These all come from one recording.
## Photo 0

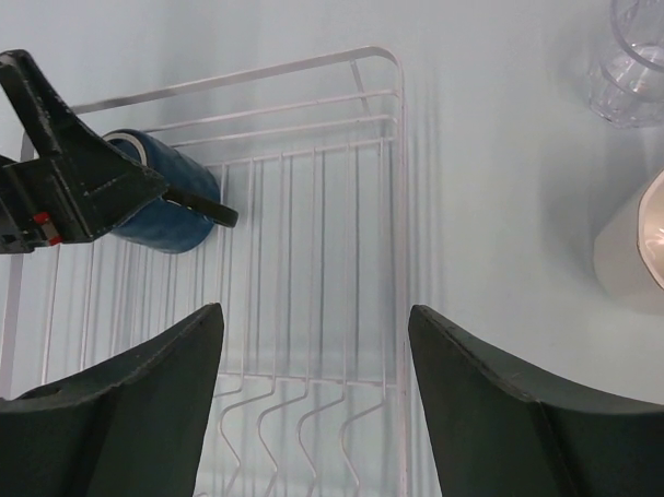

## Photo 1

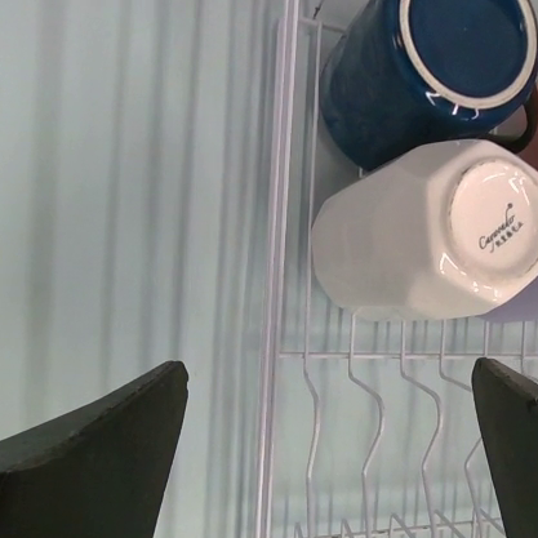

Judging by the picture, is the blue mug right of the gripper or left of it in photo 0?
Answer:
left
